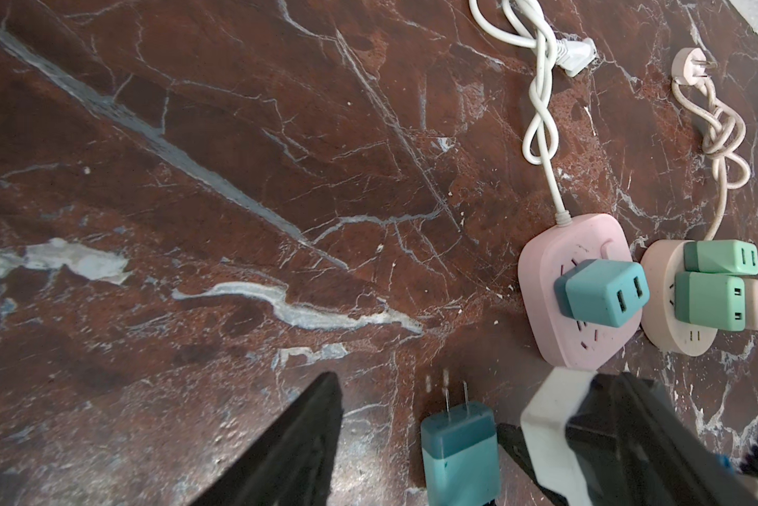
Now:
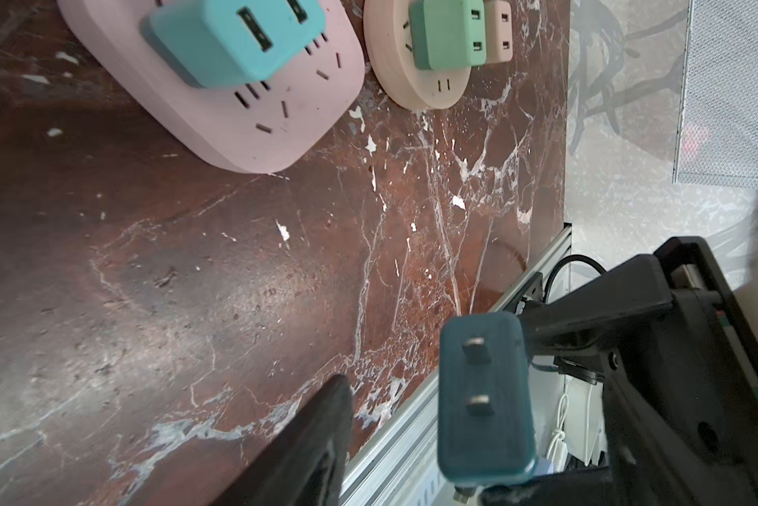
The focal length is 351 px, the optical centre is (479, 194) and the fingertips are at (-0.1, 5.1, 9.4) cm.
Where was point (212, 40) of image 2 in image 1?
[603, 304]
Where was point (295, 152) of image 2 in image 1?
[596, 364]
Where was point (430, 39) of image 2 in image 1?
[693, 302]
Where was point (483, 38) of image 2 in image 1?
[743, 310]
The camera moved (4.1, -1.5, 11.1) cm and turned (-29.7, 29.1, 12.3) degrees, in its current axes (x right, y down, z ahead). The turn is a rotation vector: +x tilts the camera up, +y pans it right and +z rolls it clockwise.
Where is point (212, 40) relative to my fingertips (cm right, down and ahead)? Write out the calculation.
Match in image 1: (603, 304)
Lens distortion: small
Without the rotation = (603, 304) rotated by (29.7, -29.1, -12.3) degrees = (416, 106)
Parallax in x = 416 - 212 = 204 px
Pixels from centre = 416 - 479 = -63 px
Depth = (focal length · move right - pixels from centre · move ahead) / parallax = (351 · 4.1 - (-63) · 11.1) / 204 = (1439.1 - (-699.3)) / 204 = 2138.4 / 204 = 10.5 cm
Right of the camera ≈ -8.0 cm
Down from the camera ≈ -4.3 cm
From the fingertips = (right, down, depth) - fingertips = (-8.0, -4.3, 10.5) - (-0.1, 5.1, 9.4) = (-7.9, -9.4, 1.1) cm
Between the fingers? no
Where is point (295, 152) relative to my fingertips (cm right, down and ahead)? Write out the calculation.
Match in image 1: (596, 364)
Lens distortion: small
Without the rotation = (596, 364) rotated by (29.7, -29.1, -12.3) degrees = (419, 159)
Parallax in x = 419 - 295 = 124 px
Pixels from centre = 419 - 479 = -60 px
Depth = (focal length · move right - pixels from centre · move ahead) / parallax = (351 · 4.1 - (-60) · 11.1) / 124 = (1439.1 - (-666)) / 124 = 2105.1 / 124 = 17.0 cm
Right of the camera = (x - centre x) · depth / focal length = (295 - 479) · 17.0 / 351 = -8.9 cm
Down from the camera = (y - centre y) · depth / focal length = (152 - 194) · 17.0 / 351 = -2.0 cm
From the fingertips = (right, down, depth) - fingertips = (-8.9, -2.0, 17.0) - (-0.1, 5.1, 9.4) = (-8.8, -7.1, 7.6) cm
Between the fingers? no
